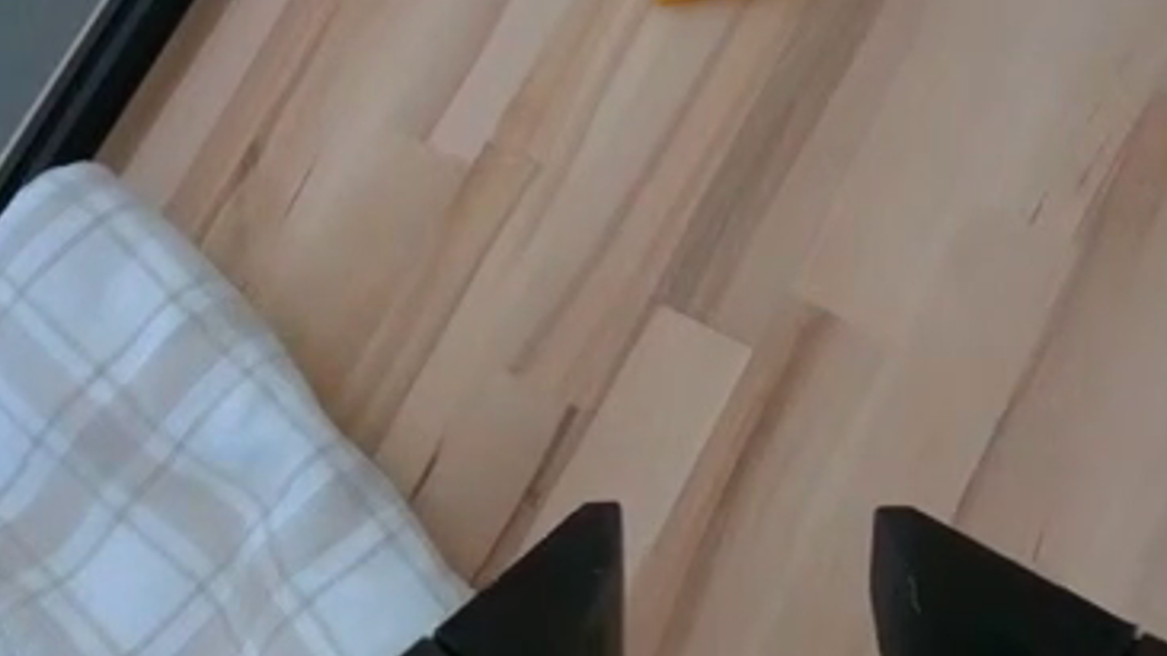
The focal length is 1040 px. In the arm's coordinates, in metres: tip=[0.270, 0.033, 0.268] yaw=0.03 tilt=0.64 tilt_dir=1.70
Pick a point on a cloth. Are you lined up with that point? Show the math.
Cloth: pixel (107, 500)
Going straight down, the gripper lands at: (745, 651)
Gap right in the picture: about -0.226 m
Gap up in the picture: about 0.052 m
Picture right, in the arm's axes = (cos(yaw), sin(yaw)) = (cos(0.03), sin(0.03)) = (1.000, 0.030)
Picture up, in the arm's axes = (-sin(yaw), cos(yaw)) = (-0.030, 1.000)
Move = gap right * picture right + gap up * picture up = -0.226 * (1.000, 0.030) + 0.052 * (-0.030, 1.000) = (-0.228, 0.045) m
Goal = tip + move = (0.270, 0.033) + (-0.228, 0.045) = (0.042, 0.078) m
Distance to move = sqrt((-0.228)^2 + 0.045^2) = 0.232 m
Lined up (within 0.02 m)? 0.232 >= 0.02, so no
